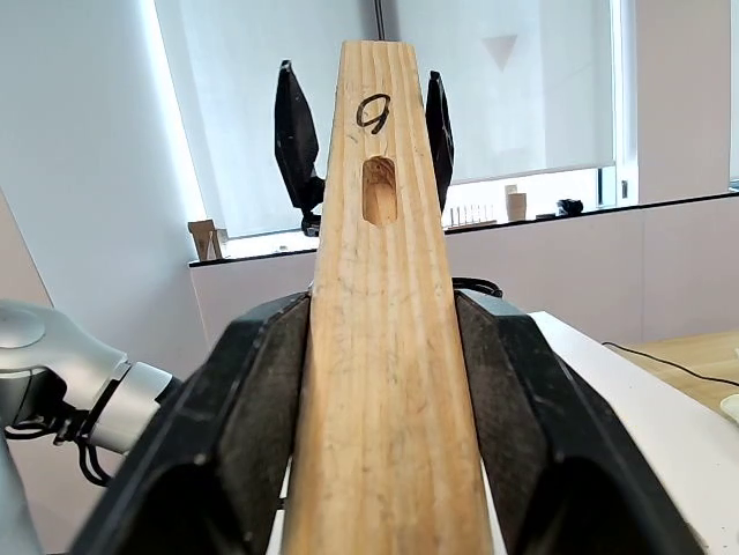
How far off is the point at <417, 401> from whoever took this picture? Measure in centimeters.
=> The point at <417, 401> sits about 7.8 centimeters away.
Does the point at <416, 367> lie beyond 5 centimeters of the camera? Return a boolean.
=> true
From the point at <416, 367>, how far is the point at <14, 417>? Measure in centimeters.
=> About 35.9 centimeters.
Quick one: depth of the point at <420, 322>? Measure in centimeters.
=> Somewhere near 9.0 centimeters.
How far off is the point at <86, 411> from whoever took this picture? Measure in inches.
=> Looks like 11.6 inches.
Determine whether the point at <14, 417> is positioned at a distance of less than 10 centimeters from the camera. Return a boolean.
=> false
